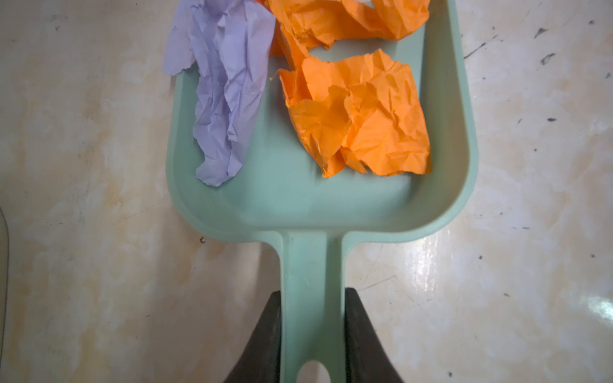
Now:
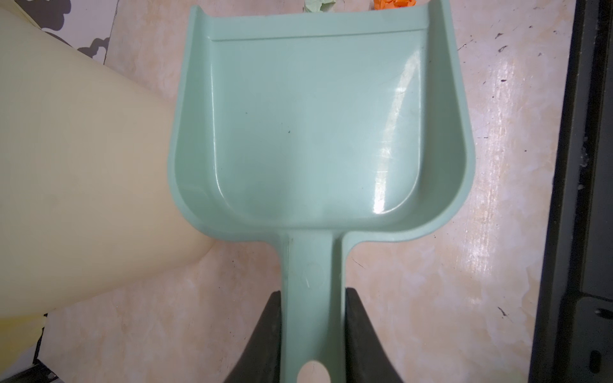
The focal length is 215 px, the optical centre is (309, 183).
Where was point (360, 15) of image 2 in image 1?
out of view
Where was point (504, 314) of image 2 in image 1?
out of view
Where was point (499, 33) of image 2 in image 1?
[542, 31]
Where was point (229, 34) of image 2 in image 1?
out of view
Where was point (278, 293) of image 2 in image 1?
on the gripper
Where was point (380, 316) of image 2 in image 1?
out of view
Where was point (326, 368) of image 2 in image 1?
on the gripper
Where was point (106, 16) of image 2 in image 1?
out of view
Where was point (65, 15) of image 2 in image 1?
out of view
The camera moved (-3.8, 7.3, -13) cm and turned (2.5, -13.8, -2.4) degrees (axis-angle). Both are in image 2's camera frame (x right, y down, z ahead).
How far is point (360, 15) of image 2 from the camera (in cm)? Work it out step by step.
Match in image 1: out of view, so can't triangulate
Depth by eye ≈ 12.4 cm
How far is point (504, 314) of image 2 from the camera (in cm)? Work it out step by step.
Match in image 1: out of view, so can't triangulate
Depth by eye ≈ 19.4 cm
